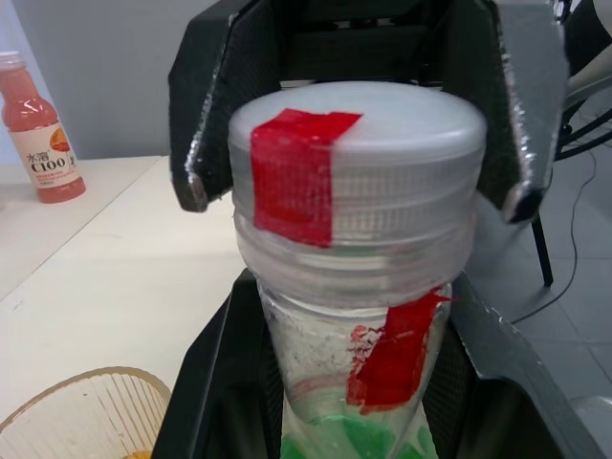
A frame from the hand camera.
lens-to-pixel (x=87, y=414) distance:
5.9 inches
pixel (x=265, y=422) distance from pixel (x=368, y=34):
3.2 inches
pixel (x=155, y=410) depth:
6.0 inches
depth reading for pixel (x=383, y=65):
3.5 inches
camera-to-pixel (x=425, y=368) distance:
2.4 inches
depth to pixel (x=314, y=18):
3.3 inches
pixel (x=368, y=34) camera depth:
3.4 inches
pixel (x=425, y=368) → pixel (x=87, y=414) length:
5.9 inches
